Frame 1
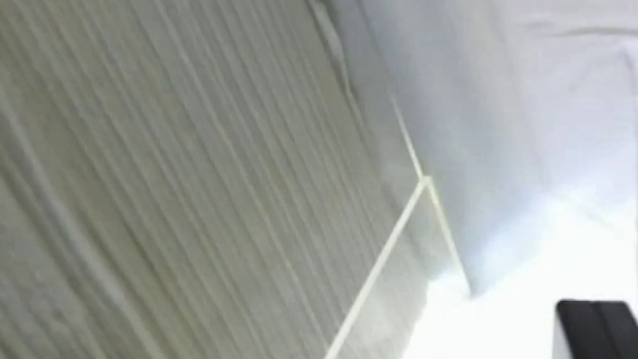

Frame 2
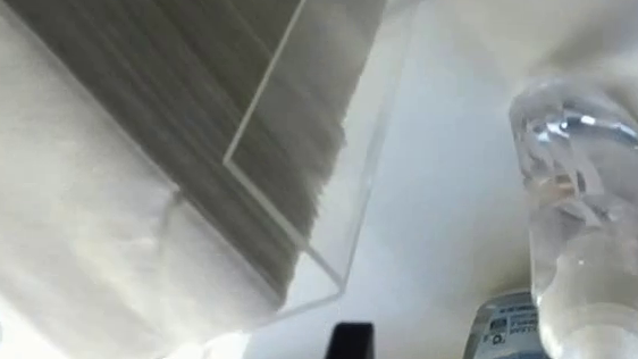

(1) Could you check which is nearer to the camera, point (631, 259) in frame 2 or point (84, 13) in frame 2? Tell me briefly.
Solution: I'd say point (84, 13) in frame 2.
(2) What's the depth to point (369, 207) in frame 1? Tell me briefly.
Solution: Looks like 9.2 inches.
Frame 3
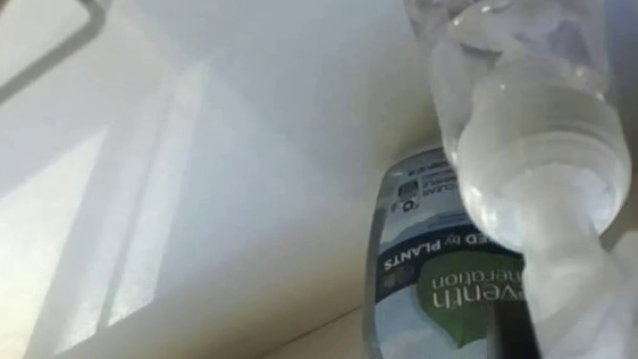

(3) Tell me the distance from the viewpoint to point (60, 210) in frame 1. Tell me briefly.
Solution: Somewhere near 5.8 inches.
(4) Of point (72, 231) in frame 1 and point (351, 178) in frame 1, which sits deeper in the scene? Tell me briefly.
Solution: Point (351, 178) in frame 1 is the farther one.
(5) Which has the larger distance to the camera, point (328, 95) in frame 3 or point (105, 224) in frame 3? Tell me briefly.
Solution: Point (105, 224) in frame 3 is further away.
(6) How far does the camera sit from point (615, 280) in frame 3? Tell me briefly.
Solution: Roughly 6.3 inches.
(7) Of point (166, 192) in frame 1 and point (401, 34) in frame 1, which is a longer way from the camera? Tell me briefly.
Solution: It's point (401, 34) in frame 1.
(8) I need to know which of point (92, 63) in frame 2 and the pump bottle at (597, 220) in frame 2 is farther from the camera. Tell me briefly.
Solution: the pump bottle at (597, 220) in frame 2
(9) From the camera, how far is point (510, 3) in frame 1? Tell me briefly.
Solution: Point (510, 3) in frame 1 sits about 7.8 inches away.
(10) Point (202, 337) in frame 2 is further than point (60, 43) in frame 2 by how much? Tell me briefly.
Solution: 1.6 inches, approximately.
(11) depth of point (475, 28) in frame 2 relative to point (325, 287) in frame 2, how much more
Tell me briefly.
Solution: Point (475, 28) in frame 2 sits 5.3 inches further back.
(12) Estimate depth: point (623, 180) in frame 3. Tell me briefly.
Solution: About 7.6 inches from the camera.
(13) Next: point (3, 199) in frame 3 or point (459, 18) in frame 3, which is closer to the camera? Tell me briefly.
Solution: Looks like point (459, 18) in frame 3.
